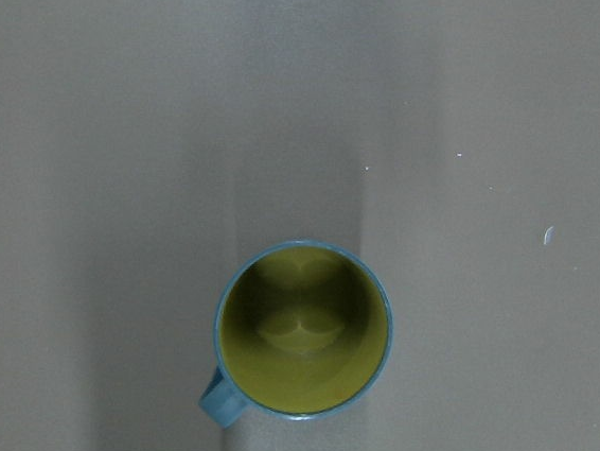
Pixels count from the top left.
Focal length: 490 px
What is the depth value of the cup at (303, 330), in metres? 0.327 metres
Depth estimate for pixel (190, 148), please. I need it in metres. 0.323 metres
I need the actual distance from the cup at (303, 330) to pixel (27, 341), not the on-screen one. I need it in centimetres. 18.4 centimetres
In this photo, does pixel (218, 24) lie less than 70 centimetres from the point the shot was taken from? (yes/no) yes
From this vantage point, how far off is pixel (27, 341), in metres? 0.323 metres
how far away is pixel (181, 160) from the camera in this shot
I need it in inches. 12.7 inches
